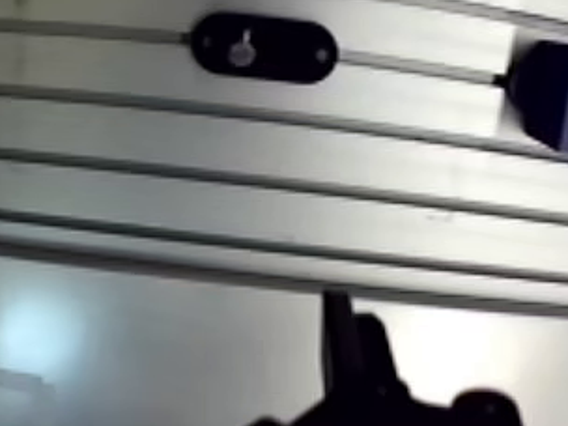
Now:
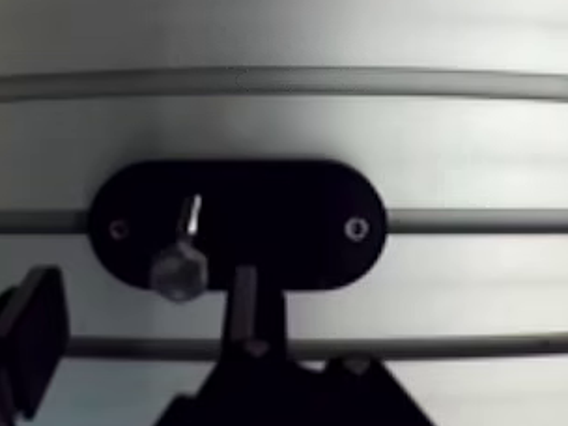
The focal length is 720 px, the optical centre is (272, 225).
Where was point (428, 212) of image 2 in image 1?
[361, 54]
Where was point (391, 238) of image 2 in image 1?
[339, 64]
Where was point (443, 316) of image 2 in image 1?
[363, 109]
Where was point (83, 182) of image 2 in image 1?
[190, 19]
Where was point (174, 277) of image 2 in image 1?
[239, 54]
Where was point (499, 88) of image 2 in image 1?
out of view
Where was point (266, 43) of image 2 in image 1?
out of view
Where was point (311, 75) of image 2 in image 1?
out of view
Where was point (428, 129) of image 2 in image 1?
[363, 14]
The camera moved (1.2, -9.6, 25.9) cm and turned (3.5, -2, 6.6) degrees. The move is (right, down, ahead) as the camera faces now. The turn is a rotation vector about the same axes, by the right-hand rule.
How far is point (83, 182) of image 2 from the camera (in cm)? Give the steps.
Match in image 1: (190, 19)
Lens distortion: too large to triangulate
Estimated depth ~ 25.2 cm
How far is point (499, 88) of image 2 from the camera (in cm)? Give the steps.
Match in image 1: out of view, so can't triangulate
Estimated depth ~ 24.8 cm
